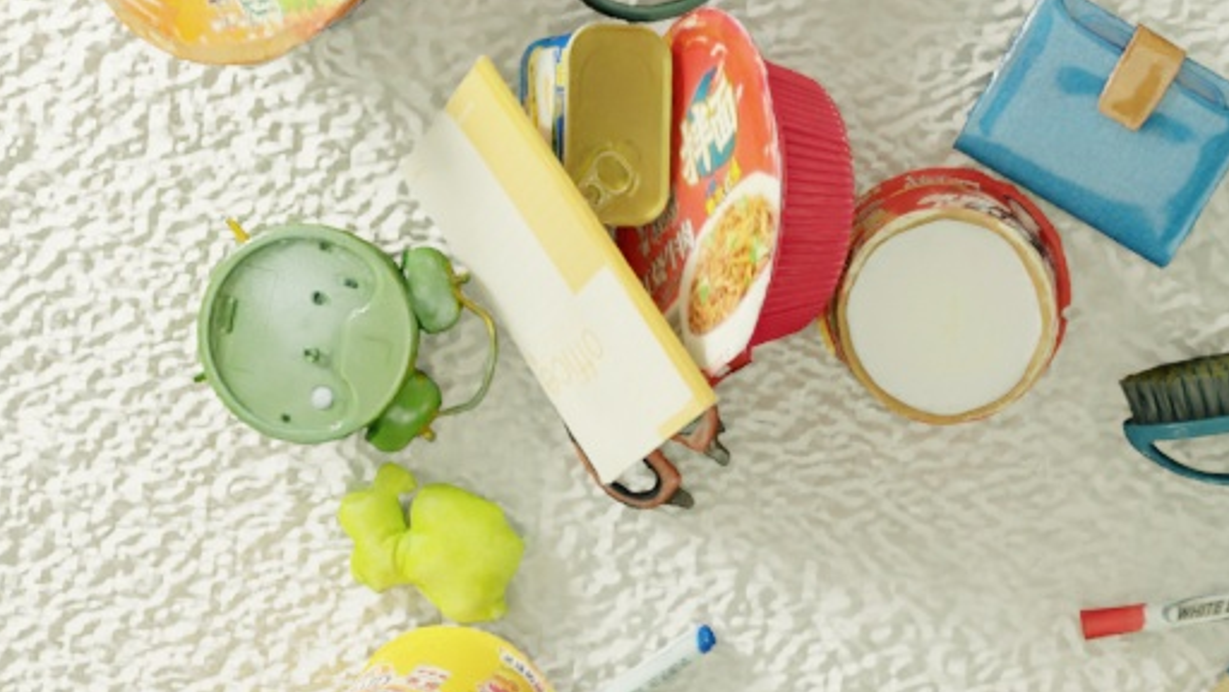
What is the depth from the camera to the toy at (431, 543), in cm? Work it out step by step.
Edges: (339, 505), (515, 574)
Actual size across the line of sight: about 10.3 cm
Apparent size = sqrt((515 - 339)^2 + (574 - 505)^2) = 189 px
Focal length: about 2200 px
Distance = focal length * actual size / apparent size = 2200 * 10.3 / 189 = 119.9 cm
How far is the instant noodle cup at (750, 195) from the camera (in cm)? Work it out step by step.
Edges: (790, 68), (709, 379)
Actual size across the line of sight: about 16.3 cm
Apparent size = sqrt((790 - 709)^2 + (379 - 68)^2) = 321 px
Distance = focal length * actual size / apparent size = 2200 * 16.3 / 321 = 111.7 cm
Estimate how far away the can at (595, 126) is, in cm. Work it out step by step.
Edges: (615, 22), (615, 230)
Actual size across the line of sight: about 10.8 cm
Apparent size = 230 - 22 = 208 px
Distance = focal length * actual size / apparent size = 2200 * 10.8 / 208 = 114.2 cm
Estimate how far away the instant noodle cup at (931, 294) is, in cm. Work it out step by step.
Edges: (946, 165), (946, 425)
Actual size across the line of sight: about 13.3 cm
Apparent size = 425 - 165 = 260 px
Distance = focal length * actual size / apparent size = 2200 * 13.3 / 260 = 112.5 cm
